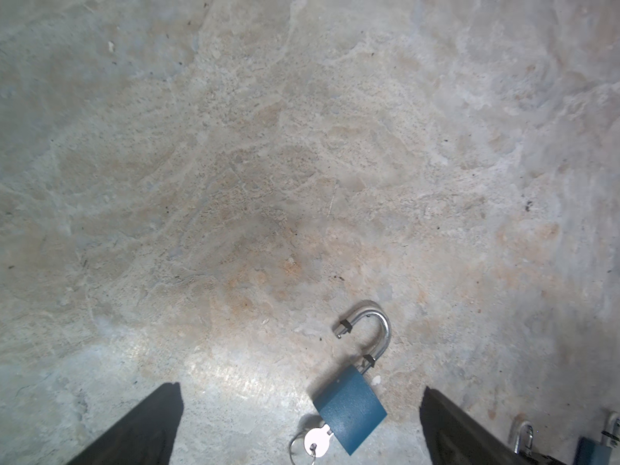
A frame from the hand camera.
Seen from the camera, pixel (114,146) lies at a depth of 15 centimetres.
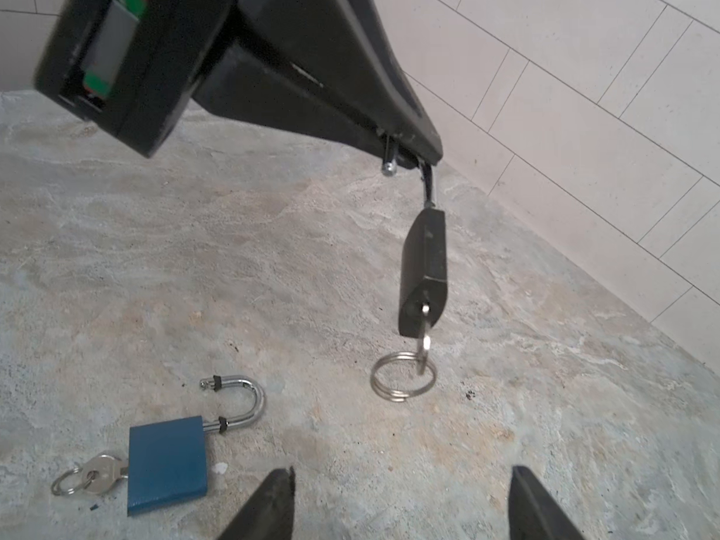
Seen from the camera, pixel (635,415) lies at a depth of 43 centimetres.
